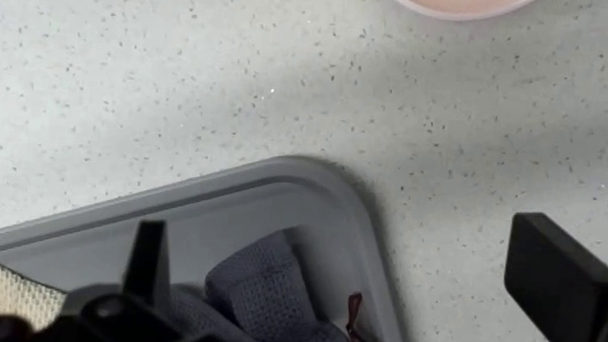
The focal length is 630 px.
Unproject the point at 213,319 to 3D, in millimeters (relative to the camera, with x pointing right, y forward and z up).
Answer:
(-60, 413, -98)

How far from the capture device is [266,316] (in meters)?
0.412

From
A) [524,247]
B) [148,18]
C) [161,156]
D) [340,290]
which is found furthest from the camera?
[340,290]

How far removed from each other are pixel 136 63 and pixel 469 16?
204 mm

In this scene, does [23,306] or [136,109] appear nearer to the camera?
[136,109]

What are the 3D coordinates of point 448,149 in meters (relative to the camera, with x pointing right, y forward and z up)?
(0.087, 0.403, 0.013)

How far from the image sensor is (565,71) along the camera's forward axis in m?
0.386

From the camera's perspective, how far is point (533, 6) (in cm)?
37.2

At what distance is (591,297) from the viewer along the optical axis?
5.14 inches

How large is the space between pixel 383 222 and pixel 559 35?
0.149 meters

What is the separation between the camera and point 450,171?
1.339 ft

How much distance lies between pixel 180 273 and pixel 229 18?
0.176 meters

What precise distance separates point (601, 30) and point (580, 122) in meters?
0.054

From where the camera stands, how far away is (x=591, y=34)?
37.9 cm

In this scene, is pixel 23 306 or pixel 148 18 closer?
pixel 148 18

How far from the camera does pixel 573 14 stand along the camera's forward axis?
14.74 inches

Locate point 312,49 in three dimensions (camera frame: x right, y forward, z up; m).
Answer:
(0.004, 0.379, 0.072)

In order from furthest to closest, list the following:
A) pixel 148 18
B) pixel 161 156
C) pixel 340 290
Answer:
pixel 340 290 > pixel 161 156 > pixel 148 18

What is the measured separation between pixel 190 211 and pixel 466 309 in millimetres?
197

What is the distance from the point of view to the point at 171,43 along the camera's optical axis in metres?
0.376

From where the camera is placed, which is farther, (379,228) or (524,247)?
(379,228)

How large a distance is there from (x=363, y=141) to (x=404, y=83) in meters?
0.043

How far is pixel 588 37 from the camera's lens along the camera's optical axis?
37.9 centimetres
